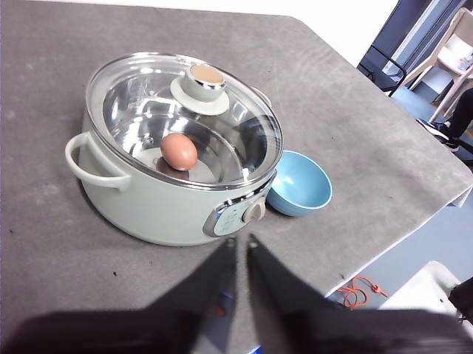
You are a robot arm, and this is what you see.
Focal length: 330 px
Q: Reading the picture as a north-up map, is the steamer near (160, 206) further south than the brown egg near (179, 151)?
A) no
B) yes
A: B) yes
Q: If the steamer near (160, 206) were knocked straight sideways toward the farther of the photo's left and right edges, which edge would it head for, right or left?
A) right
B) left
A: A) right
